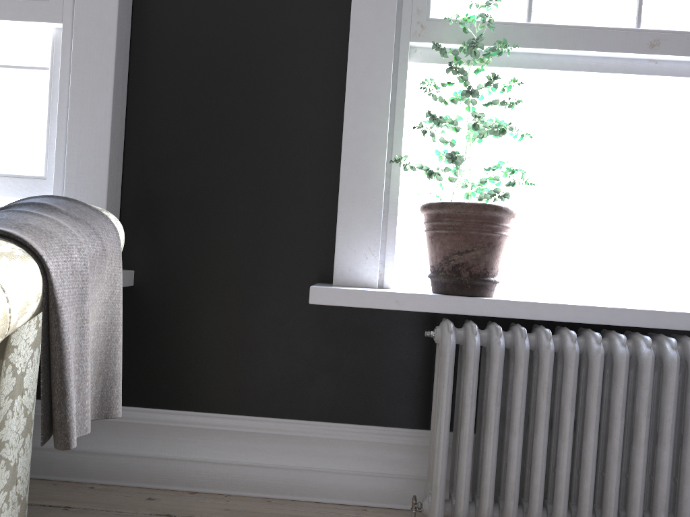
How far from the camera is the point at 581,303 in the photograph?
7.54ft

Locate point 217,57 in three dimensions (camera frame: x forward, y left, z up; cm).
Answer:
(252, 54, 90)

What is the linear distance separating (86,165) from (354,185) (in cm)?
108

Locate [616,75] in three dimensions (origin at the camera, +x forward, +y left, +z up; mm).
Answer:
(2411, -1097, 789)

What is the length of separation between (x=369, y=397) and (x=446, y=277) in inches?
25.6

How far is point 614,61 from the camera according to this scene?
240 centimetres

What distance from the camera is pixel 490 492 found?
212cm

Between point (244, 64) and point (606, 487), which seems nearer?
point (606, 487)

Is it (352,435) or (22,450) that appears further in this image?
(352,435)

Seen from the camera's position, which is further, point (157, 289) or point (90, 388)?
point (157, 289)

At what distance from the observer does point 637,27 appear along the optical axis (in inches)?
92.8

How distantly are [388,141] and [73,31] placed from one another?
4.39 ft

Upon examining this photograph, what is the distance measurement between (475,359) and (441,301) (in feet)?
0.80

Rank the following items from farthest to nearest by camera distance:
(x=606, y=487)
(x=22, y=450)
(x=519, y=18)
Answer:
(x=519, y=18)
(x=606, y=487)
(x=22, y=450)

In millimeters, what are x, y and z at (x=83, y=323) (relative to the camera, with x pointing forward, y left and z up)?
(1324, 580, -118)

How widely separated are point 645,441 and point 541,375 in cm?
42

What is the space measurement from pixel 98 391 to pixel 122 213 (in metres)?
1.22

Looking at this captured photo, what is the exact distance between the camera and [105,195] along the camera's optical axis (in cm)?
241

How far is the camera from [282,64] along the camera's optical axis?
251 cm

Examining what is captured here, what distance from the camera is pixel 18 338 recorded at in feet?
4.83

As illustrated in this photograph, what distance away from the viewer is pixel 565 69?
94.7 inches

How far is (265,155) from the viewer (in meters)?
2.52

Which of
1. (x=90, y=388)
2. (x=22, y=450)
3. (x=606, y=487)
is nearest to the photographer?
(x=90, y=388)
